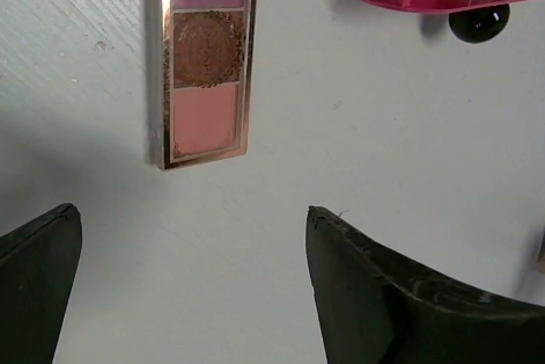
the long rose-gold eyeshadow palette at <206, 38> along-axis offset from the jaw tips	3.2 inches
